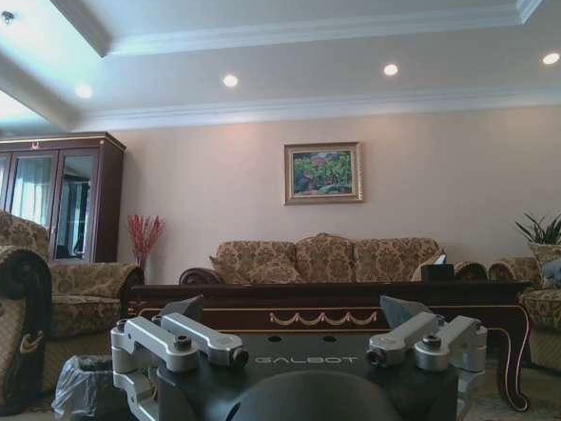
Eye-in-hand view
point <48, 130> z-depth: 13.9 feet
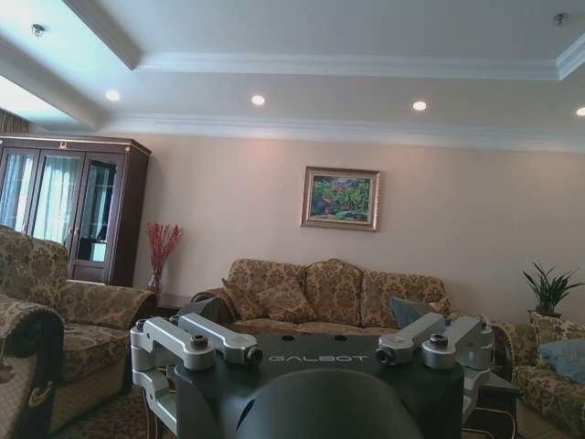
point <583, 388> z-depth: 5.8 feet
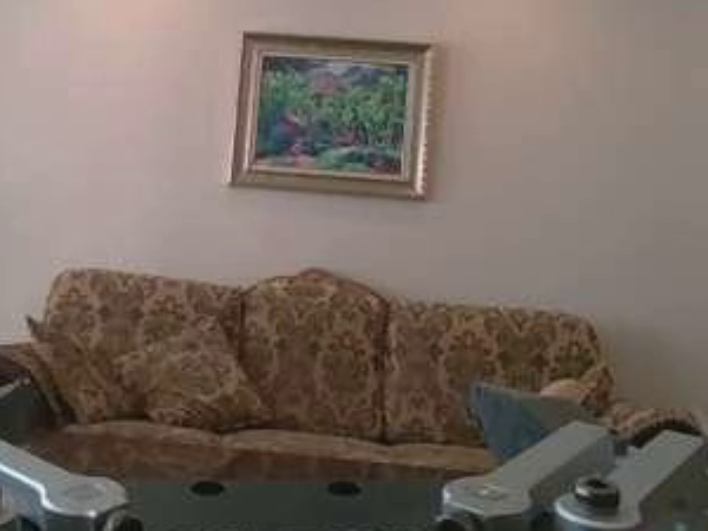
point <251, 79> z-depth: 12.4 feet
